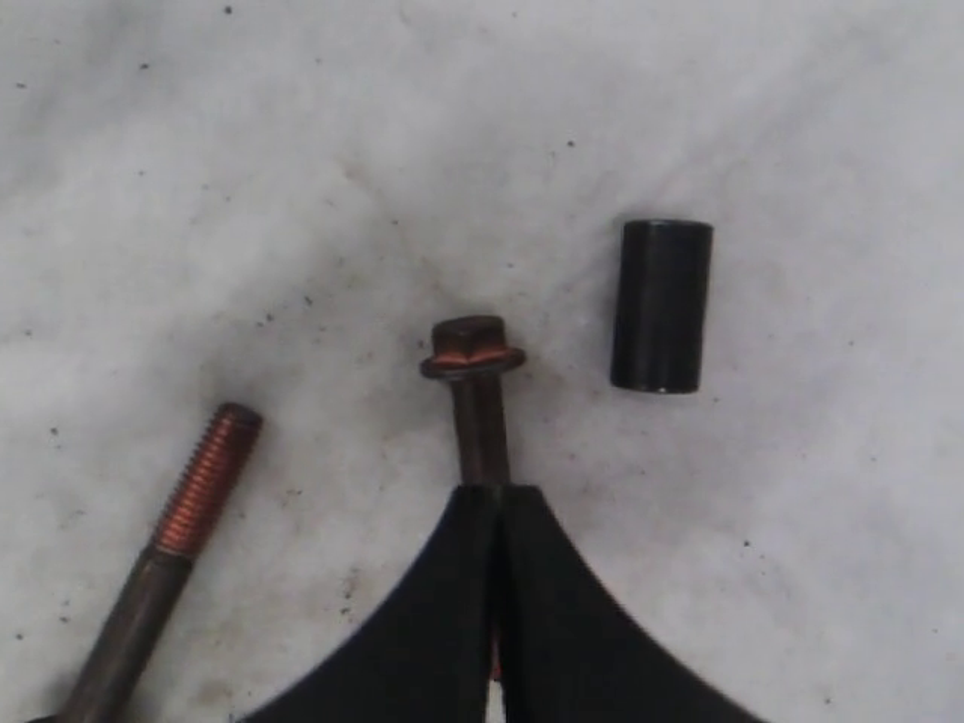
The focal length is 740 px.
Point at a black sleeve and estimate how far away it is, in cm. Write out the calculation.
Pixel: (663, 306)
Edge pixels: (653, 392), (668, 220)
Span in pixels = √((668 − 653)² + (392 − 220)²) = 173 px
True span ≈ 3.4 cm
Distance = focal length × true span / span in pixels = 740 × 3.4 / 173 = 14.5 cm
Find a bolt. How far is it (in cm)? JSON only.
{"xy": [475, 363], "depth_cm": 13.9}
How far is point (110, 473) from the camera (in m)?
0.139
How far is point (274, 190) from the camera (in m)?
0.143
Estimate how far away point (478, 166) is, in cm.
15.0
